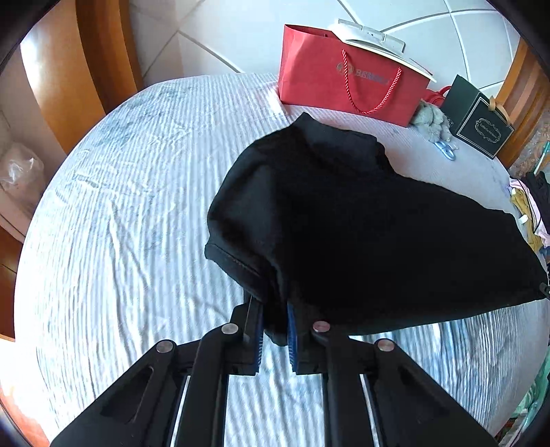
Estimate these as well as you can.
The black garment seen at (344,223) appears at a camera distance of 19.8 cm.
In the real scene, the red paper bag seen at (347,78) and the striped bed sheet seen at (137,205) are separated by 36.0 cm, point to point.
In this image, the depth of point (317,60) is roughly 24.6 cm.
Between the red paper bag seen at (347,78) and point (278,107), the lens is nearest to the red paper bag seen at (347,78).
